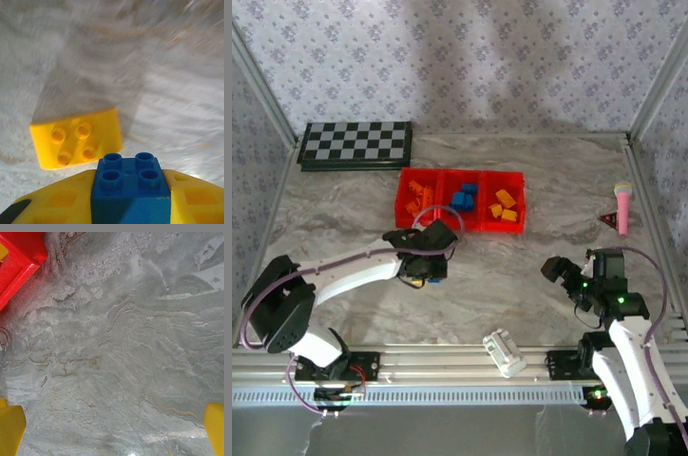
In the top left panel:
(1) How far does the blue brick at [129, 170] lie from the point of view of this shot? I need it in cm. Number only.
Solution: 8.3
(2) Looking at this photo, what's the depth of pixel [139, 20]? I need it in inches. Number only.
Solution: 5.1
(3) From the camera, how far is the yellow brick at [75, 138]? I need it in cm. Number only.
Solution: 11.7
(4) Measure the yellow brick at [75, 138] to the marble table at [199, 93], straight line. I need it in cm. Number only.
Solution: 10.0
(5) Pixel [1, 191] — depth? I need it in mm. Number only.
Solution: 145
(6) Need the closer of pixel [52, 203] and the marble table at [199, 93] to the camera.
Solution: pixel [52, 203]
